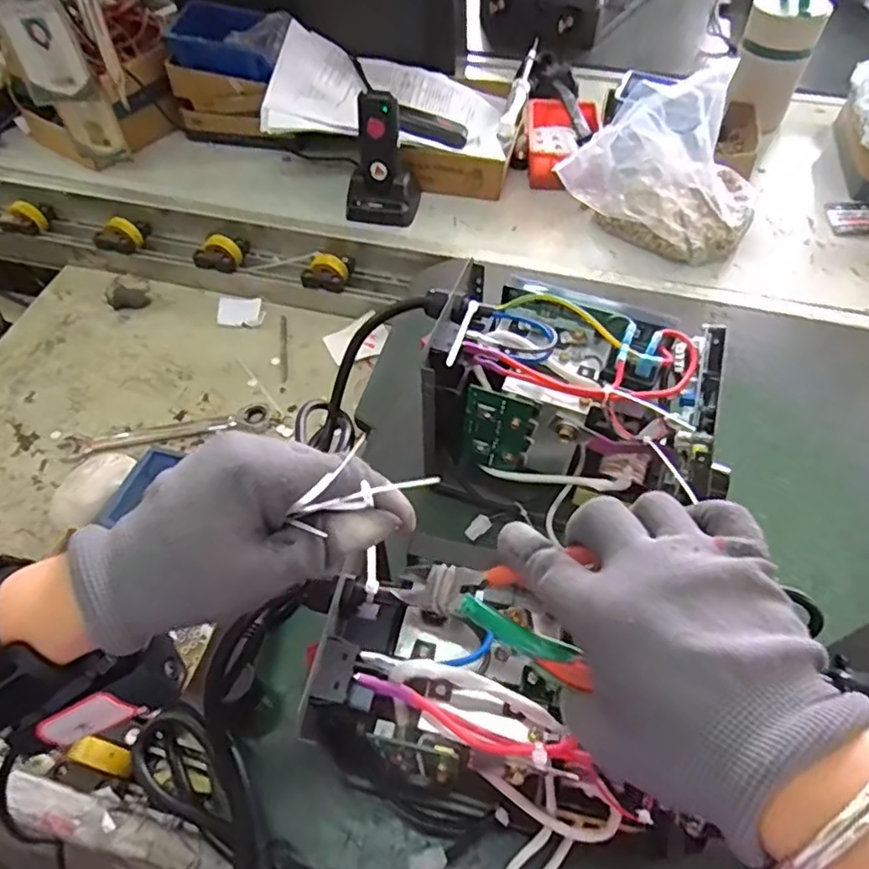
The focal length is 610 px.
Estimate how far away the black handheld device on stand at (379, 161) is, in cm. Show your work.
Endpoints: (387, 92), (373, 224)
Real size ~ 16.4 cm
Apparent size = sqrt((387 - 373)**2 + (224 - 92)**2) = 133 px
Distance from the camera = focal length * real size / apparent size = 610 * 16.4 / 133 = 75.2 cm
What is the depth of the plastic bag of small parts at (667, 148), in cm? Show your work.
Endpoints: (714, 60), (714, 262)
Real size ~ 23.4 cm
Apparent size = 262 - 60 = 202 px
Distance from the camera = focal length * real size / apparent size = 610 * 23.4 / 202 = 70.7 cm
